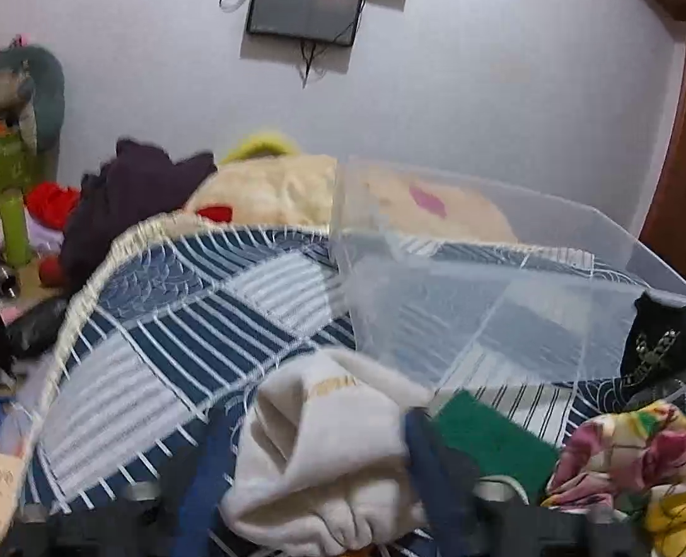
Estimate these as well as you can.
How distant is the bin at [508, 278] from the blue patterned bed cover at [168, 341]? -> About 17.0 cm
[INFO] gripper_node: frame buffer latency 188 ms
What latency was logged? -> 188 ms
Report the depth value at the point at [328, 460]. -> About 9.3 cm
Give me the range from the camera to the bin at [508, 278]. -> About 15.0 cm
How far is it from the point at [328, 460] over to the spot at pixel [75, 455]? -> About 11.5 cm
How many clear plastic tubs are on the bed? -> Just one.
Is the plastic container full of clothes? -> No, the clear container looks empty.
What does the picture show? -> A bed with a blue and white patchwork-style cover, holding a clear plastic container, a crumpled cream cloth item and other colorful fabrics, with a dark screen on the wall behind.
